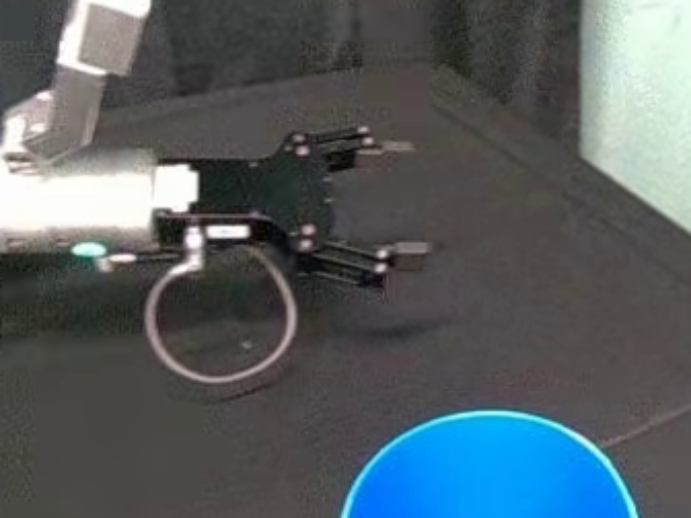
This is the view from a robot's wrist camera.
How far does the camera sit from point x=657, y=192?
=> Roughly 105.2 centimeters
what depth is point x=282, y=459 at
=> Roughly 44.6 centimeters
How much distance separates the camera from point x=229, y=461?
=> Roughly 44.7 centimeters
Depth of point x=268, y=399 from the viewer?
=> Roughly 48.7 centimeters
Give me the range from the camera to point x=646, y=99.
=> Roughly 103.6 centimeters
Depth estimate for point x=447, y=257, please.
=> Roughly 60.7 centimeters
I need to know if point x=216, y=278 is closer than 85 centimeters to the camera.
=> Yep
